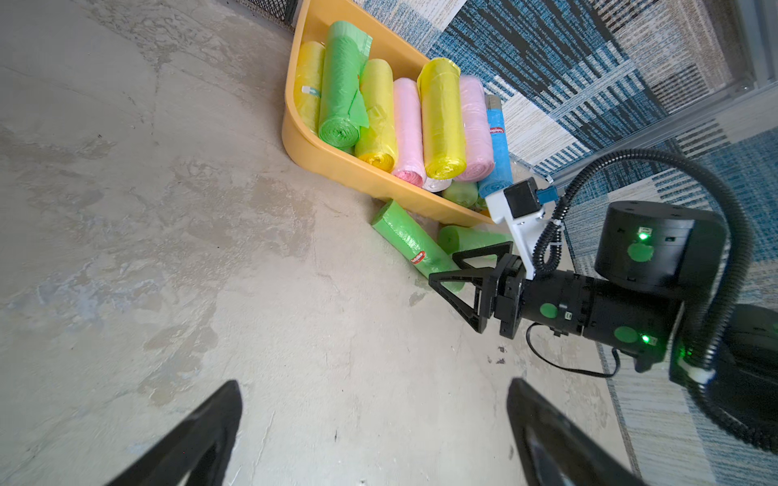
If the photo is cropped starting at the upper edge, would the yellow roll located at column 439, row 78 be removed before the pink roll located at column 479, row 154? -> yes
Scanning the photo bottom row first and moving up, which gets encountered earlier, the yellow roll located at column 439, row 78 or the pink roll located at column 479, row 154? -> the pink roll
